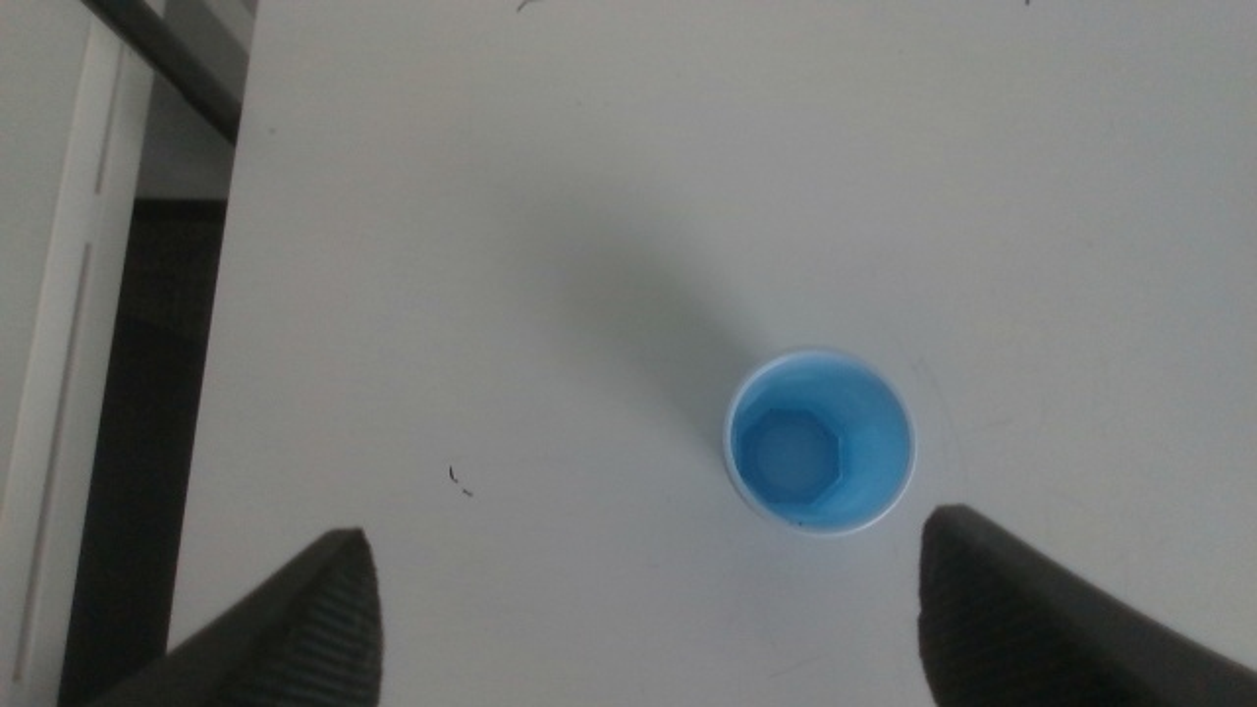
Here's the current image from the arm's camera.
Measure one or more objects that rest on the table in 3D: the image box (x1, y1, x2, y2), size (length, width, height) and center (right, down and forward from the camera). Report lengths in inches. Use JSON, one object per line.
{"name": "blue plastic cup", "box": [725, 350, 913, 534], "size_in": [2.8, 2.4, 2.9], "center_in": [3.0, 1.5, 14.6]}

